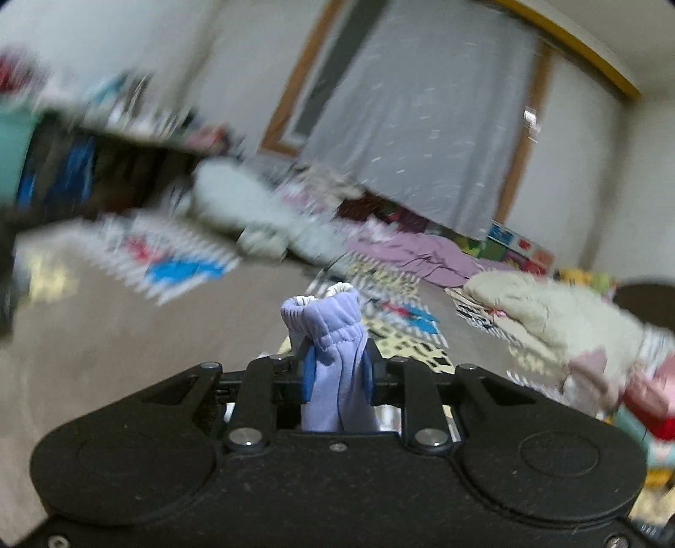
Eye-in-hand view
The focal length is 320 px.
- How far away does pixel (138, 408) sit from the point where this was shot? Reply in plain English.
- The depth of pixel (138, 408) is 60 mm.
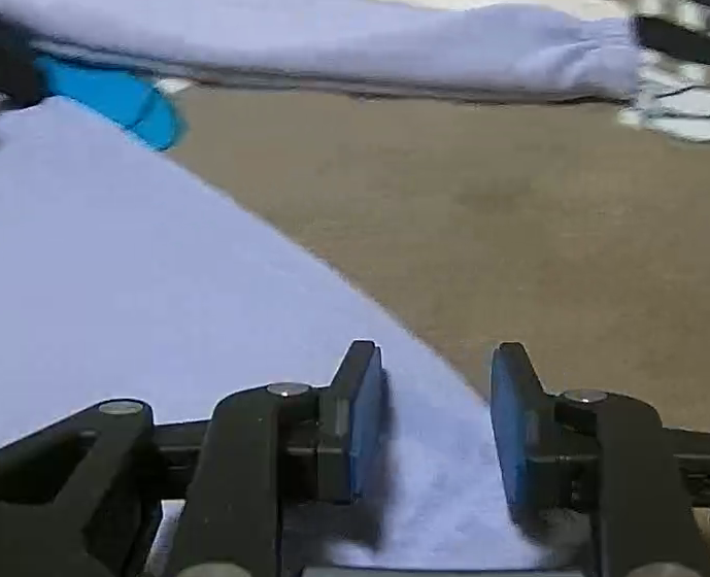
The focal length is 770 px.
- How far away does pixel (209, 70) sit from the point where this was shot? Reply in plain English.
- The depth of pixel (209, 70) is 293 mm.
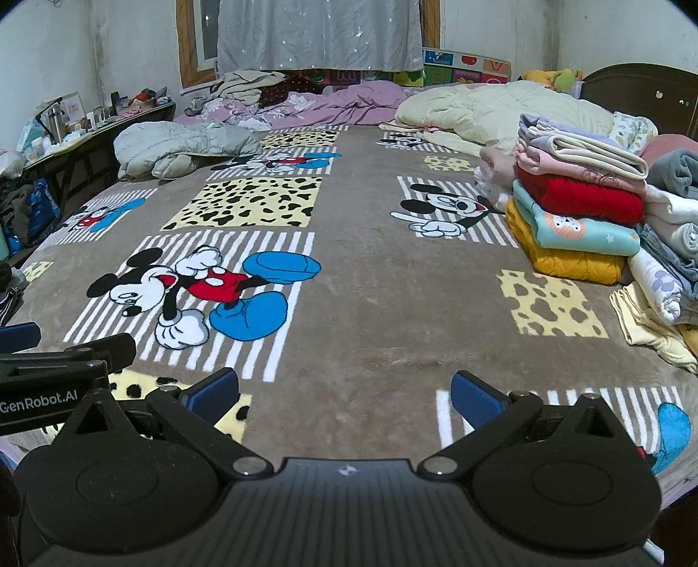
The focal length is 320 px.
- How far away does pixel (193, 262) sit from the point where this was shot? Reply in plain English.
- The depth of pixel (193, 262) is 462 mm.
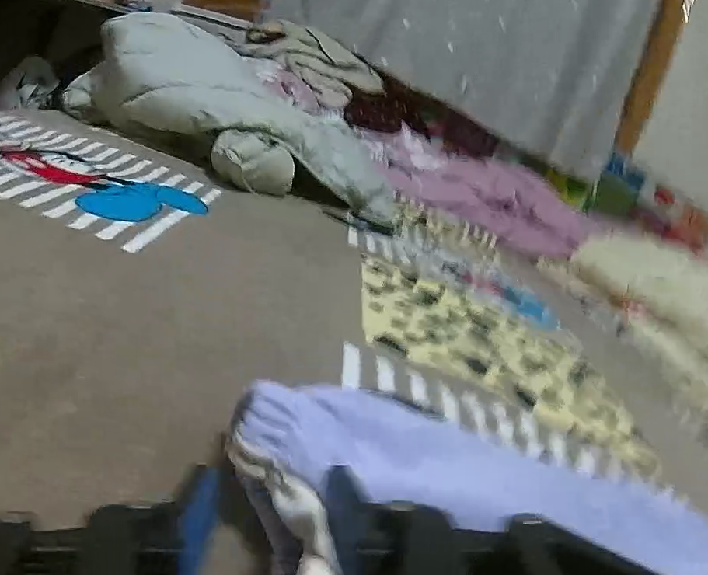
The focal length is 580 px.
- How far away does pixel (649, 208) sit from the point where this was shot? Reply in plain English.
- The depth of pixel (649, 208) is 1822 mm.
